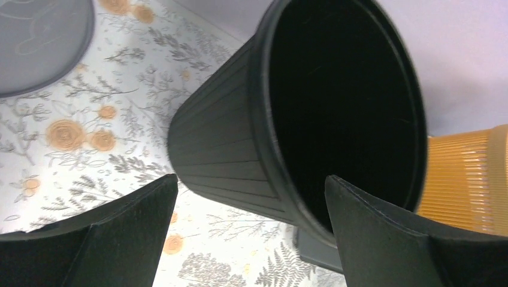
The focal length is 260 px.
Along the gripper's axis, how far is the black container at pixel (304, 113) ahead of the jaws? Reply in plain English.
Around 0.182 meters forward.

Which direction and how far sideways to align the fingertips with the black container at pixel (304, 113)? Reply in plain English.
Close to 0.069 meters to the right.

